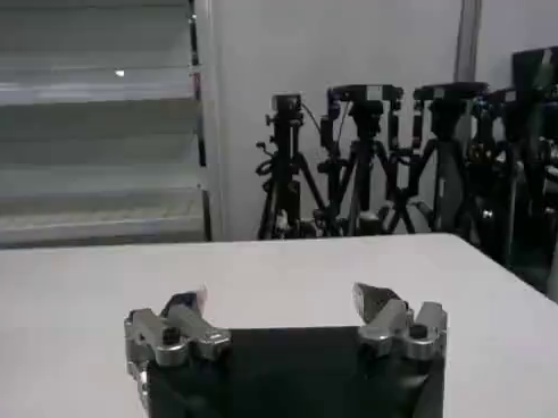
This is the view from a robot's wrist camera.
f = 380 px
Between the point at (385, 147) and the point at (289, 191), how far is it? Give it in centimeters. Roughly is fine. Estimated: 52 centimeters.
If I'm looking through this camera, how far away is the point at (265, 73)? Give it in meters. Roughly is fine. 1.53 meters or so.
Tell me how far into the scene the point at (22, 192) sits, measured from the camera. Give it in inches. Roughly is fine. 54 inches from the camera.
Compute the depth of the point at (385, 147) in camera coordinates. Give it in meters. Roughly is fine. The point at (385, 147) sits about 1.41 meters away.
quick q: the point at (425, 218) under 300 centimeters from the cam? yes
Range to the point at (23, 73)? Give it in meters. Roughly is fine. I'd estimate 1.30 meters.
